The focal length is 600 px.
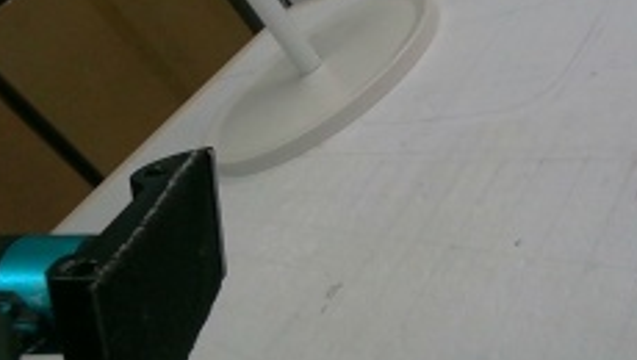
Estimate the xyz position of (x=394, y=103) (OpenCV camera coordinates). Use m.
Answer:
(0.047, -0.046, 0.362)

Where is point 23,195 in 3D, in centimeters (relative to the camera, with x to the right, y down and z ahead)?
(-85.0, 4.2, 183.4)

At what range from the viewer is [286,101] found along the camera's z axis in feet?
1.472

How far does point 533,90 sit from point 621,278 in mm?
129

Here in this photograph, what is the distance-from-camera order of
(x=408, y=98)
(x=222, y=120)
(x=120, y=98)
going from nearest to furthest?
(x=408, y=98) < (x=222, y=120) < (x=120, y=98)

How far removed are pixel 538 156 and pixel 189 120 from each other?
1.450ft

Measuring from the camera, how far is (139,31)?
6.635 feet

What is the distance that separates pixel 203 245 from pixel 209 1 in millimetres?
2197

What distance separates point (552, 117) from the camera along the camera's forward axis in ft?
0.836

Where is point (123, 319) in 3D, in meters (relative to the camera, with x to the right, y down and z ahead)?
(-0.023, 0.016, 0.073)

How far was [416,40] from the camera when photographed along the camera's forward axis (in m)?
0.391

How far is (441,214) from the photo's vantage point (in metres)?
0.253

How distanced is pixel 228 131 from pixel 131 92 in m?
1.641

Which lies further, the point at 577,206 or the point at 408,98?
the point at 408,98

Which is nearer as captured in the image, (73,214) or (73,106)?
(73,214)

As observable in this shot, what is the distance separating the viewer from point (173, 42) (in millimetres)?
2090

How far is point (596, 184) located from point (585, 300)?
0.051 m

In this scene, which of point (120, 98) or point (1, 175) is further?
point (120, 98)

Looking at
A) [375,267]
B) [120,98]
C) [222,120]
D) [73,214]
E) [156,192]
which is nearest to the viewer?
[156,192]

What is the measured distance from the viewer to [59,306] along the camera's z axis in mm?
70

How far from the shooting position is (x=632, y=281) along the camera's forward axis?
171 millimetres

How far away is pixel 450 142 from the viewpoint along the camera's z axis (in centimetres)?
29.1

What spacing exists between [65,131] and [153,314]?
1.972 meters
